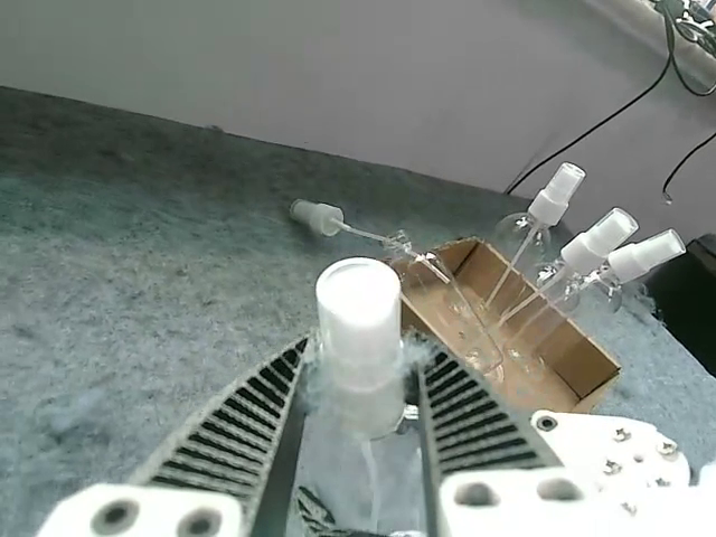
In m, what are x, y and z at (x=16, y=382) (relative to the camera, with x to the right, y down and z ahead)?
(-0.146, 0.048, 0.216)

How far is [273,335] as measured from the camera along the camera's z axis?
0.306 meters

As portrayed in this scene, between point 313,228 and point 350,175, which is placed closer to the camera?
point 313,228

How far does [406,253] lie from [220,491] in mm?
272

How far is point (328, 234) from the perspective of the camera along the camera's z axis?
0.390 m

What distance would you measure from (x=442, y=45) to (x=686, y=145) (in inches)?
23.17

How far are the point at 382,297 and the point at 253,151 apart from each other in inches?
15.24

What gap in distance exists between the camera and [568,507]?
6.9 centimetres

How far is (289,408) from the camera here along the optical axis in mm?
102

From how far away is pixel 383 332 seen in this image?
0.358ft

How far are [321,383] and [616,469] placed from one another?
0.073m

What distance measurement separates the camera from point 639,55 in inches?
25.25

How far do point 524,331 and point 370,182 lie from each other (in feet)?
0.733

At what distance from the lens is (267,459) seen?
8.8 cm

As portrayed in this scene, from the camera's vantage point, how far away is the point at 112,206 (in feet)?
1.069

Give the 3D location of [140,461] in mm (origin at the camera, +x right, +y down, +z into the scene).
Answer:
(-93, 82, 216)

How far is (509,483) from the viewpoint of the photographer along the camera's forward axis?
0.235 feet

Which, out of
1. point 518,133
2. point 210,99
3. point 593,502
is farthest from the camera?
point 518,133

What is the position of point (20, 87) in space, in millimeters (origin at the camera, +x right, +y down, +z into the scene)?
(-244, -131, 364)

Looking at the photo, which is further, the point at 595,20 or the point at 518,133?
the point at 518,133

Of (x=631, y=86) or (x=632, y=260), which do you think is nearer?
(x=632, y=260)

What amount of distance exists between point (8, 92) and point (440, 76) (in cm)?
38.2

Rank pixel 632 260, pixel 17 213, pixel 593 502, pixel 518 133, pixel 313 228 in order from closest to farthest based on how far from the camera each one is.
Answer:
pixel 593 502 < pixel 17 213 < pixel 632 260 < pixel 313 228 < pixel 518 133
